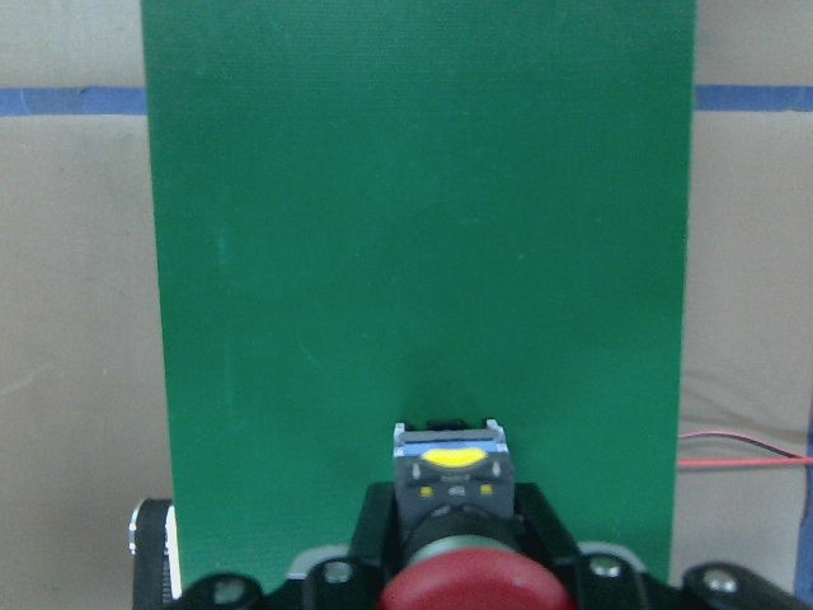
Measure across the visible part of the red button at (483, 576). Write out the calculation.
True size ≈ 3.1 cm
Opposite edges: (395, 576), (554, 576)
Apparent size = 554 - 395 = 159 px
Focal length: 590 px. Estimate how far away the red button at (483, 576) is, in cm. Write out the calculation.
Distance = focal length × true size / apparent size = 590 × 3.1 / 159 = 11.5 cm
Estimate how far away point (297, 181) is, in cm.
16.3
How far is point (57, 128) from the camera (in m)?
0.229
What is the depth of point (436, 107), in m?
0.162
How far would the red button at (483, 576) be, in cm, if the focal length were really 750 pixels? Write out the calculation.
Distance = focal length × true size / apparent size = 750 × 3.1 / 159 = 14.6 cm
